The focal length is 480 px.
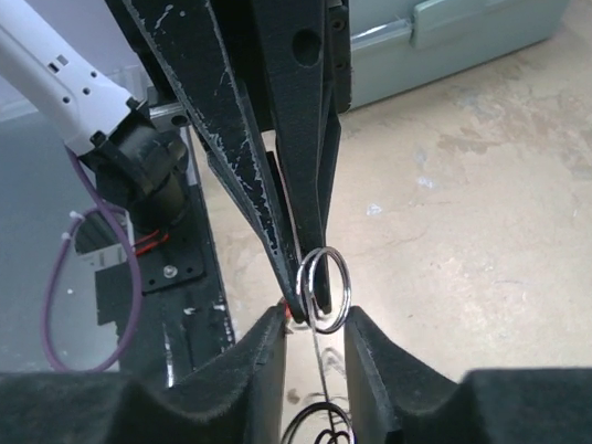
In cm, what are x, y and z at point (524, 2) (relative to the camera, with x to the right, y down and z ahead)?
(27.7, -26.5, 55.8)

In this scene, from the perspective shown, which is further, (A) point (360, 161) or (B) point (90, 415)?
(A) point (360, 161)

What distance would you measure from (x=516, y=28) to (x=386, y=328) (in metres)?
0.42

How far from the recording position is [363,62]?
546mm

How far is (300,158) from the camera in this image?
0.14m

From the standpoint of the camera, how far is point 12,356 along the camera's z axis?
49.1 cm

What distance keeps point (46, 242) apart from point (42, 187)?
0.09 metres

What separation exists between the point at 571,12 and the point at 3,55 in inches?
28.52

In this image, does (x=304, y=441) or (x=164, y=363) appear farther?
(x=164, y=363)

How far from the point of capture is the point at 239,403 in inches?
2.60

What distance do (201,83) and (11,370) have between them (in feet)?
1.59

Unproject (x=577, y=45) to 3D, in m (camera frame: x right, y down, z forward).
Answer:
(0.390, -0.244, 0.635)

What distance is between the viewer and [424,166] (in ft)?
1.83

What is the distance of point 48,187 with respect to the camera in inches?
24.23

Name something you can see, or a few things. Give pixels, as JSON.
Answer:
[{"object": "thin silver wire keyring", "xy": [326, 288]}]

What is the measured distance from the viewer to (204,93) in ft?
0.42

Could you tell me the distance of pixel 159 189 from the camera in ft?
1.65

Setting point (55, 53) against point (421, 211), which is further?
point (421, 211)
